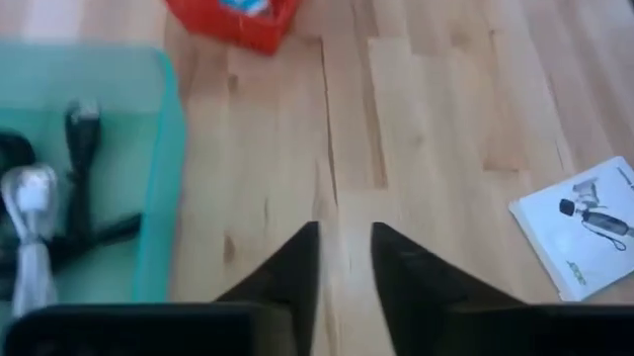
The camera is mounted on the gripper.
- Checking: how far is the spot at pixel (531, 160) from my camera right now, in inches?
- 11.8 inches
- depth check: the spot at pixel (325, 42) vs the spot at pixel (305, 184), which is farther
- the spot at pixel (325, 42)
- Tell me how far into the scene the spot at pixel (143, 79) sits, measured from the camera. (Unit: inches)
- 10.3 inches
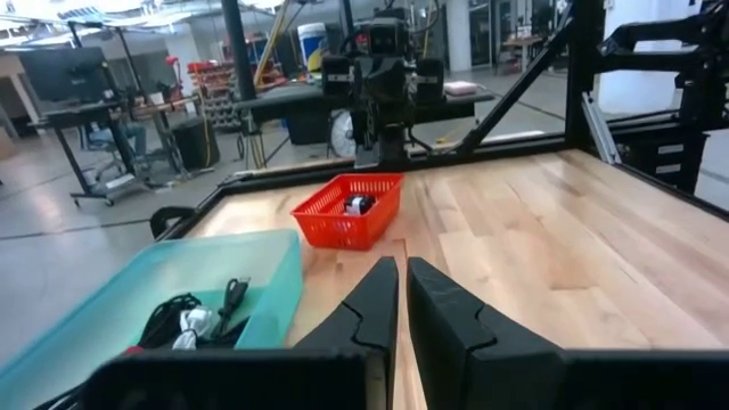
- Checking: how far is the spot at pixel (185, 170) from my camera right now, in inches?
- 144.0 inches
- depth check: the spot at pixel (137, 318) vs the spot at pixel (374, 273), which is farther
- the spot at pixel (137, 318)
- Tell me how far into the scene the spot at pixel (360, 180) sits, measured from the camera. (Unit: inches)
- 24.5 inches
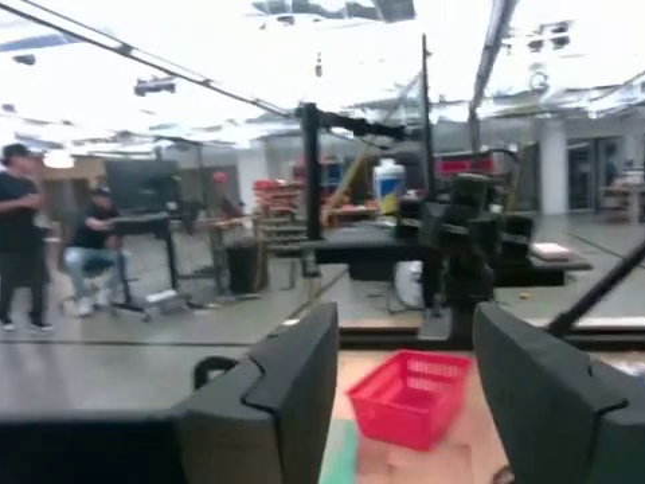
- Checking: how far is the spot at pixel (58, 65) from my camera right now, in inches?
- 173.5 inches
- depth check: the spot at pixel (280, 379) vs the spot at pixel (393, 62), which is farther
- the spot at pixel (393, 62)
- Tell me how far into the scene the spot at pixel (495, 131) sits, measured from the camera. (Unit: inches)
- 170.5 inches
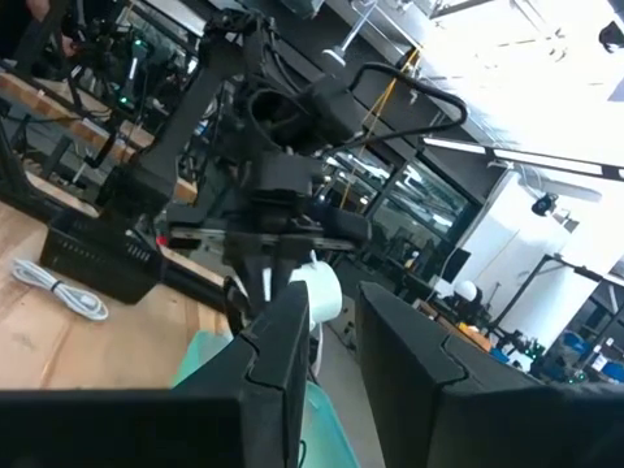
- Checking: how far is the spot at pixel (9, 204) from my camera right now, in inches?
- 23.0 inches
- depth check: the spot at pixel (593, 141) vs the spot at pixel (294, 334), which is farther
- the spot at pixel (593, 141)
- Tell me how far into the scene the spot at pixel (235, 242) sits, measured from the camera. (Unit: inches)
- 15.1 inches
